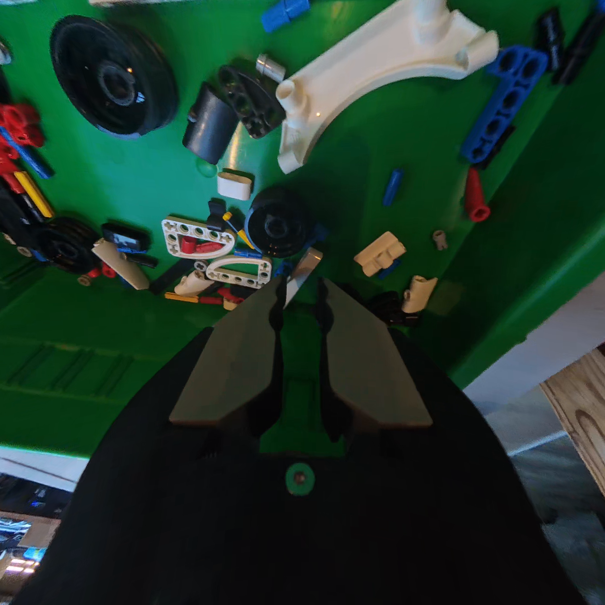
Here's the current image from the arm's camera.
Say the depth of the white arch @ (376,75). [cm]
About 8.6 cm

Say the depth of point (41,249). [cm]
About 14.4 cm

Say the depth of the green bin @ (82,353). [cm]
About 14.8 cm

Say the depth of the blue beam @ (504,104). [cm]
About 9.1 cm

